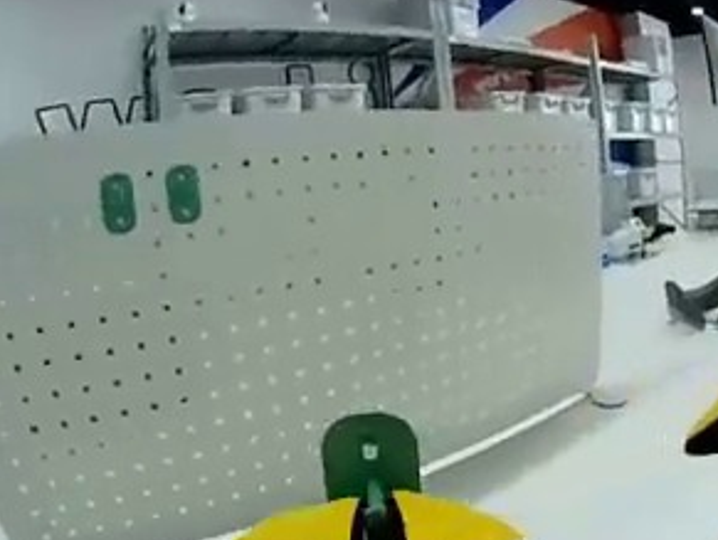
(1) What's the distance to the spot at pixel 336,284 from the camera position, in centimeters?
Solution: That's 45.2 cm.
(2) Who is nearer to the camera, the spot at pixel 558,43 or the spot at pixel 146,341?
Solution: That's the spot at pixel 146,341.
(3) How far away from the viewer does the spot at pixel 354,447 sit, in centimeters?
Solution: 12.8 cm from the camera.
